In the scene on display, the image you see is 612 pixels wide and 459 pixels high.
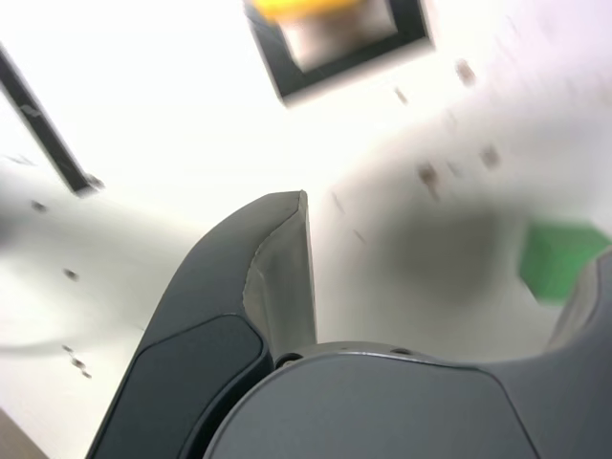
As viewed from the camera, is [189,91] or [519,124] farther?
[189,91]

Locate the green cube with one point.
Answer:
[557,259]

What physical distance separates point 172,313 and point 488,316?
27.9 cm

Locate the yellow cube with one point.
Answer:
(306, 9)

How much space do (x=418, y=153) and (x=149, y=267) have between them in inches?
9.33

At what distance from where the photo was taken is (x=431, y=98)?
0.229 metres

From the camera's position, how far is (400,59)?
22.3 cm

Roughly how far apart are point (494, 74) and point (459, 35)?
0.031 metres

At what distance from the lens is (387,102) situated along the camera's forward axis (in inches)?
9.24

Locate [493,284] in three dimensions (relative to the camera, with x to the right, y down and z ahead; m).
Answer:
(0.143, 0.041, 0.278)

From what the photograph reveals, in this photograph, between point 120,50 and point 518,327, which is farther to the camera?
point 518,327

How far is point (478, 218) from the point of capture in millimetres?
258

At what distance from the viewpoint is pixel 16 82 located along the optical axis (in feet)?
0.873

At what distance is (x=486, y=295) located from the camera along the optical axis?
0.928 ft

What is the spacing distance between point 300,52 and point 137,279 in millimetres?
234

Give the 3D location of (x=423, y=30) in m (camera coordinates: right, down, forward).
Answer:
(0.070, -0.116, 0.214)

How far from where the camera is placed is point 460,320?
0.297 metres

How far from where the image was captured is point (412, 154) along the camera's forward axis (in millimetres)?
246

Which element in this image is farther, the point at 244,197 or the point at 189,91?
the point at 244,197
